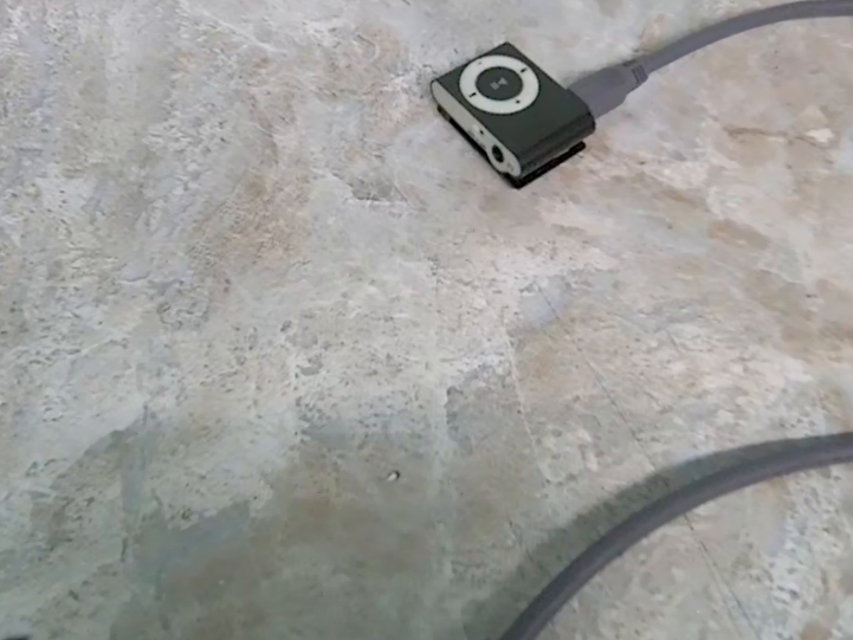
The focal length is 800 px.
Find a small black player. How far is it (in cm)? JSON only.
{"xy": [503, 99], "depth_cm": 22.8}
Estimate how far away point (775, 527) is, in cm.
17.9
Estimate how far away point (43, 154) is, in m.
0.222
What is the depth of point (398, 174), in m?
0.227
